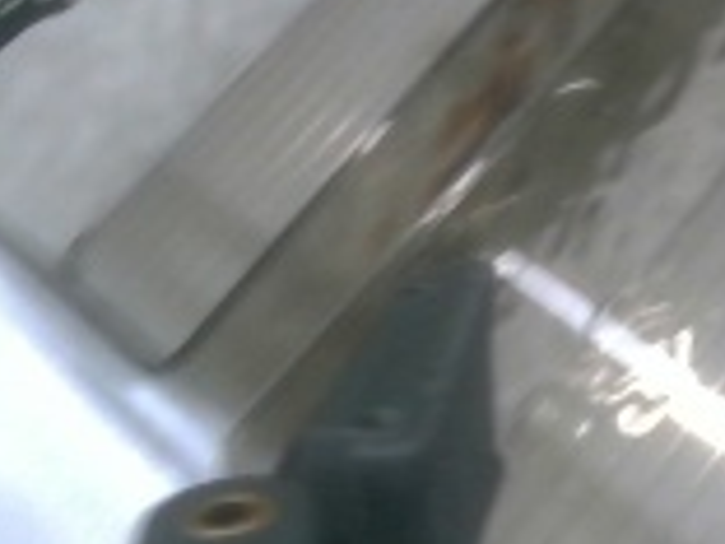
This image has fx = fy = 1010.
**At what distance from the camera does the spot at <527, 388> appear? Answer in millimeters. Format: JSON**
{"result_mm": 258}

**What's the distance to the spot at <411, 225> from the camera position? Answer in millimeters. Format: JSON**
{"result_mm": 227}

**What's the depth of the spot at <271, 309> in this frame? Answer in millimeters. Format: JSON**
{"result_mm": 218}

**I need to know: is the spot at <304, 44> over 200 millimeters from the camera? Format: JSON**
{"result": true}

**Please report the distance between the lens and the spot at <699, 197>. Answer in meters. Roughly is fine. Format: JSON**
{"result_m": 0.26}

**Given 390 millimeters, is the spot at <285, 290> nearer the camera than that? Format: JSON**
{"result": true}

